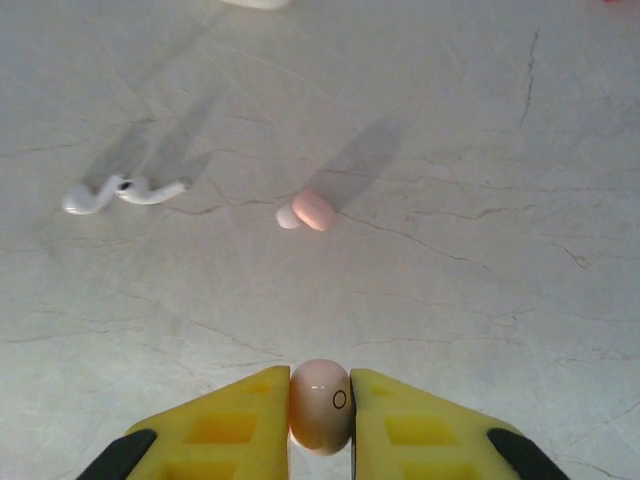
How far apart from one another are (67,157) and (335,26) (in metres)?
0.152

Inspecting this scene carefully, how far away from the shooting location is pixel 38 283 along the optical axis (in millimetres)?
211

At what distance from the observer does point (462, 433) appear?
0.062 metres

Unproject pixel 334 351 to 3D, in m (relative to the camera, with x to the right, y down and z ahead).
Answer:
(0.010, 0.057, 0.203)

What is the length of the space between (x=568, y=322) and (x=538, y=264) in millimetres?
33

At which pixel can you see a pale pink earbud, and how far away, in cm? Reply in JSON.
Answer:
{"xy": [320, 395], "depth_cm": 8.6}

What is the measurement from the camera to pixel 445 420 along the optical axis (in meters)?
0.068

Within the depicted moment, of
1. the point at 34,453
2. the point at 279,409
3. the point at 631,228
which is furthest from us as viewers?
the point at 34,453

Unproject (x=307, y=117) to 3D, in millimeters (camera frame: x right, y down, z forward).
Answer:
(-4, -61, 193)

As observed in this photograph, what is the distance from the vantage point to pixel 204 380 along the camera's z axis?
0.209 m

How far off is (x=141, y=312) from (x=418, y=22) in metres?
0.202

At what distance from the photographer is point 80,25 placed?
19.7 cm

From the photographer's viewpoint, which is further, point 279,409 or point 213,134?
point 213,134

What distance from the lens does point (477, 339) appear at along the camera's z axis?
0.198m

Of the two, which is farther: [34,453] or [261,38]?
[34,453]

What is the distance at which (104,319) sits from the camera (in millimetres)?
210

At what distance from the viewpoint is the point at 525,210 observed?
0.627 feet

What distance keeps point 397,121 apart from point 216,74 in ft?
0.304
